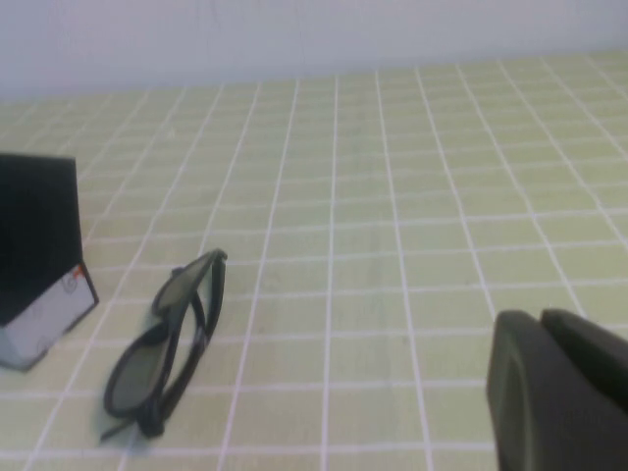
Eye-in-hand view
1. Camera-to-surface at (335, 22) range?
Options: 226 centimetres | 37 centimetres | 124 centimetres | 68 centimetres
68 centimetres
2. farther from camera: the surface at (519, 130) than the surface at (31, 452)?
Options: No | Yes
Yes
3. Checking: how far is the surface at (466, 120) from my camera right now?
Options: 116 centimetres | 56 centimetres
56 centimetres
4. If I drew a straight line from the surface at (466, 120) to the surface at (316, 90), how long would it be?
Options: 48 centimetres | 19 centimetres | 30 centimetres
19 centimetres
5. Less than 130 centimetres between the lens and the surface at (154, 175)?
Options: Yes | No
Yes
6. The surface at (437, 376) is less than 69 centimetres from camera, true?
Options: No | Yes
Yes
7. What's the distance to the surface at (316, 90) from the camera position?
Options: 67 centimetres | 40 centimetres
67 centimetres
